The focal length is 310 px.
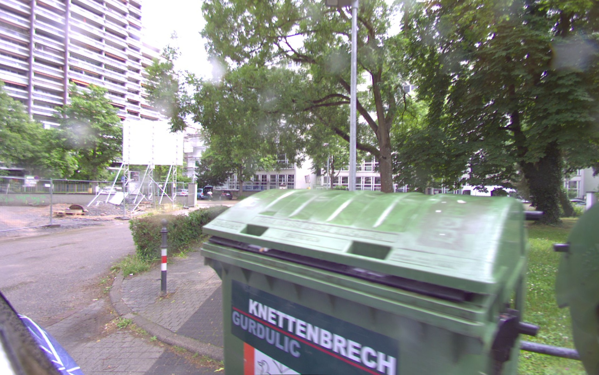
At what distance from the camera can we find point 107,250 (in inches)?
328

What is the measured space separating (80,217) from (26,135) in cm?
2534

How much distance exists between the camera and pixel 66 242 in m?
9.85

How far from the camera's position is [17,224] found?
15.5 m

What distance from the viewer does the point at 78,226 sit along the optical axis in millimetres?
14819

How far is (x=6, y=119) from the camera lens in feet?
106

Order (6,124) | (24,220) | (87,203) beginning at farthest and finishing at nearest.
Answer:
(6,124)
(87,203)
(24,220)

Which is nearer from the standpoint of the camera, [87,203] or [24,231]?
[24,231]

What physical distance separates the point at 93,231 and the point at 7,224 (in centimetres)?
596

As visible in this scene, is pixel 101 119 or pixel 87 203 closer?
pixel 87 203

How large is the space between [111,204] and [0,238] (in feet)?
40.3

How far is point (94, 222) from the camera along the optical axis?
15.1 meters

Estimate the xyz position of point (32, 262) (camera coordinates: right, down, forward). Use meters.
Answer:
(-5.78, 1.62, 6.88)

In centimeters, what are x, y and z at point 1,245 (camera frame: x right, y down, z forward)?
(-872, 170, 925)

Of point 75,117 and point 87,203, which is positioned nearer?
point 87,203

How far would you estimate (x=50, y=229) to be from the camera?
1310 cm

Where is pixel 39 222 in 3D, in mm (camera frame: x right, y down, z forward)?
(-13245, 1840, 16114)

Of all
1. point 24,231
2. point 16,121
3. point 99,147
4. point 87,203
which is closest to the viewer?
point 24,231

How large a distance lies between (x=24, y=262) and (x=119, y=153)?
26370 mm

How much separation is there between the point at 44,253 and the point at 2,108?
1370 inches

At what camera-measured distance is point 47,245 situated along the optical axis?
9186 mm

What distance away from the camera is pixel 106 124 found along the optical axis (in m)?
29.2

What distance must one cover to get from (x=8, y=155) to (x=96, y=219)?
21.5m
